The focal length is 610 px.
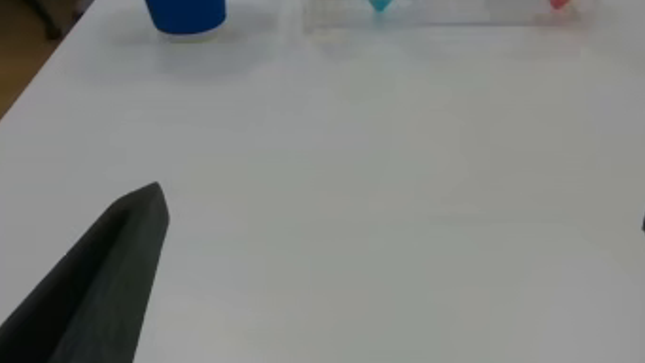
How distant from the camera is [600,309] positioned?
0.27m

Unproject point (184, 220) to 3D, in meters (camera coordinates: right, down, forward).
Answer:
(-0.074, 0.022, 0.337)

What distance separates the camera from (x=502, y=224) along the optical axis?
323 millimetres

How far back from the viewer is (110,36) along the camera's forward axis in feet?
1.70

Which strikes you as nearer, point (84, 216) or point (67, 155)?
point (84, 216)

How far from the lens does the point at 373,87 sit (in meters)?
0.44

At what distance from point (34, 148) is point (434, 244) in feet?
0.85

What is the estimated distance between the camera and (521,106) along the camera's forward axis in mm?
411

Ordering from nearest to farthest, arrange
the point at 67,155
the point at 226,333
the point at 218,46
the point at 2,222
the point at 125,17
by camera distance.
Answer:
the point at 226,333
the point at 2,222
the point at 67,155
the point at 218,46
the point at 125,17

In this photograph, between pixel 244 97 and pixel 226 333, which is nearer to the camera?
pixel 226 333

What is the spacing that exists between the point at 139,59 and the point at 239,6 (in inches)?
4.49

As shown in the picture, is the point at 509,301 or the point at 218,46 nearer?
the point at 509,301

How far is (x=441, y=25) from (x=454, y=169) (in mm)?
193

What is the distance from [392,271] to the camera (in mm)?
300

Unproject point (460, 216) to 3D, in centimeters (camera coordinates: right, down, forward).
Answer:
(7.6, 1.9, 32.9)

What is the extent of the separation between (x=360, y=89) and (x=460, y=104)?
0.234ft

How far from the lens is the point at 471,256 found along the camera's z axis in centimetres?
30.5

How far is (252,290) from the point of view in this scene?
0.29 m

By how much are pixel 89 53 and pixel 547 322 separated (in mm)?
399

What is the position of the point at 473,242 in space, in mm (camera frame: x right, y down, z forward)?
(79, 32, 312)

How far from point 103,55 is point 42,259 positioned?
223 mm

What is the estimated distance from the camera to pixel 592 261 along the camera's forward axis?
0.30 metres

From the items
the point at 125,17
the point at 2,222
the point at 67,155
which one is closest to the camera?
the point at 2,222
